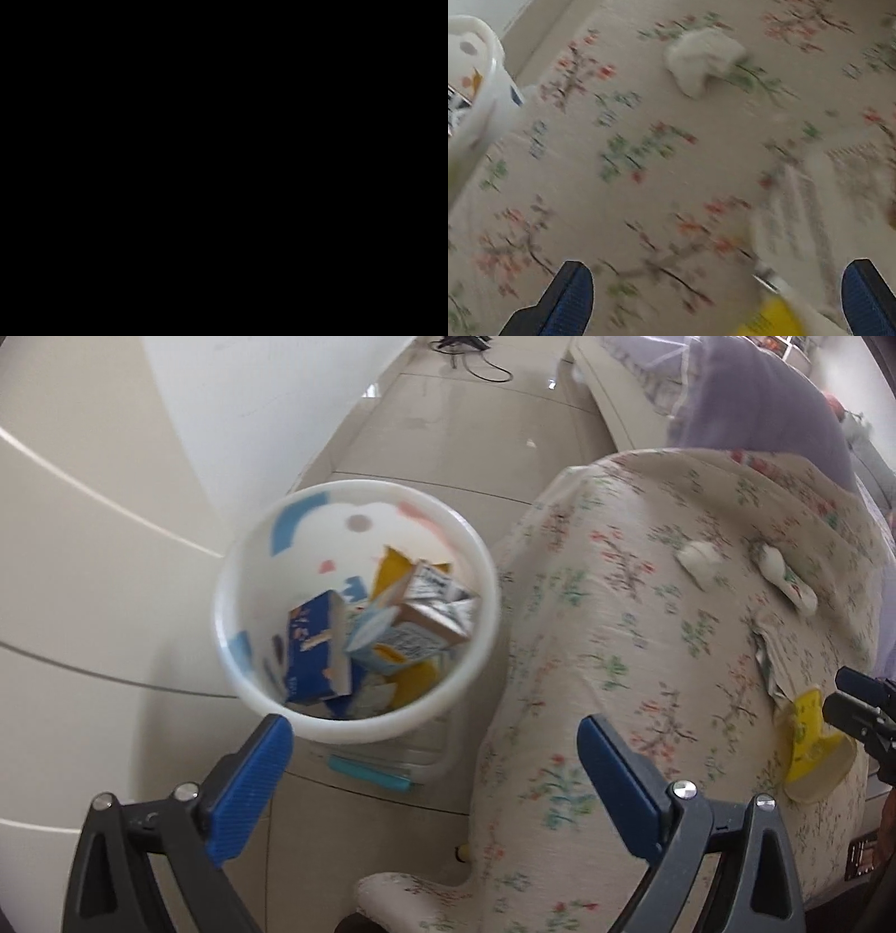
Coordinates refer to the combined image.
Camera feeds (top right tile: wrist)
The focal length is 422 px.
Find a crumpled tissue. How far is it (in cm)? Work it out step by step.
Position in the image: (703, 57)
Edge pixels: (672, 77), (729, 36)
Span in pixels = sqrt((729 - 672)^2 + (77 - 36)^2) = 70 px
True span: about 4.0 cm
Depth = focal length * true span / span in pixels = 422 * 4.0 / 70 = 24.1 cm
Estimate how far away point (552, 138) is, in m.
0.238
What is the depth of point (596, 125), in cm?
23.8
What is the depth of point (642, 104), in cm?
24.0
